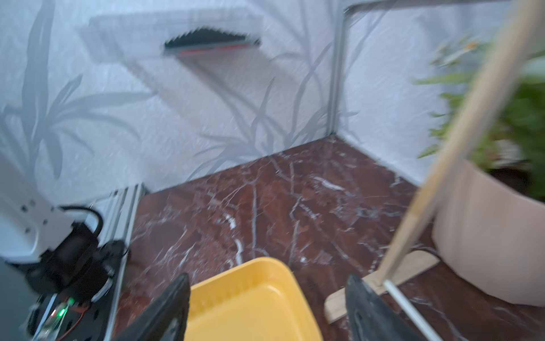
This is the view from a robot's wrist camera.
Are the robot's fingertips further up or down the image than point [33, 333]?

up

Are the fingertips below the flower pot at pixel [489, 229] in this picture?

yes

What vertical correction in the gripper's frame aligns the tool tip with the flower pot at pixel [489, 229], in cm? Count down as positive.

8.8

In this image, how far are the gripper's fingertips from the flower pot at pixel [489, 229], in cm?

33.5

